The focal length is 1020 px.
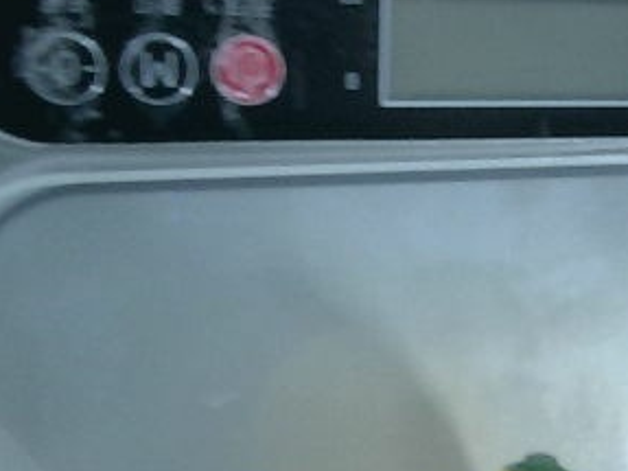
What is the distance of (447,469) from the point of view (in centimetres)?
19.6

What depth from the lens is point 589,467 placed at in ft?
0.663

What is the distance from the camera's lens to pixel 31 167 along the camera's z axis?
17.7 centimetres

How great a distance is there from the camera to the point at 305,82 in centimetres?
18.2

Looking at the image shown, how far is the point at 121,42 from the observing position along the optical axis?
176mm

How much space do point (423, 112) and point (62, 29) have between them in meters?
0.062

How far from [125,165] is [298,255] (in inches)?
1.31

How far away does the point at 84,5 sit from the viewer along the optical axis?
17.5 centimetres

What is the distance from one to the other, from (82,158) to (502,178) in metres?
0.075

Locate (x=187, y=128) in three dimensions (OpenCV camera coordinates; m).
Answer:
(-0.021, -0.018, 0.179)

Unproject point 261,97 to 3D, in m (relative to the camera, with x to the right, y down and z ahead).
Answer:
(-0.009, -0.024, 0.181)

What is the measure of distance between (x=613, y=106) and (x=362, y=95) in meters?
0.050

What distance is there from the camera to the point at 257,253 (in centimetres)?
18.4

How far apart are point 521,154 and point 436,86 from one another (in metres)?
0.021

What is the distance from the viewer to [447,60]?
0.610 ft

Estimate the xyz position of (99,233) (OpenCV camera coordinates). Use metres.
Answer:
(-0.036, 0.000, 0.179)

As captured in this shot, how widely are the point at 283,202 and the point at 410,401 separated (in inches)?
1.78

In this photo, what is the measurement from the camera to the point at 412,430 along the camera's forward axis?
19.3 cm
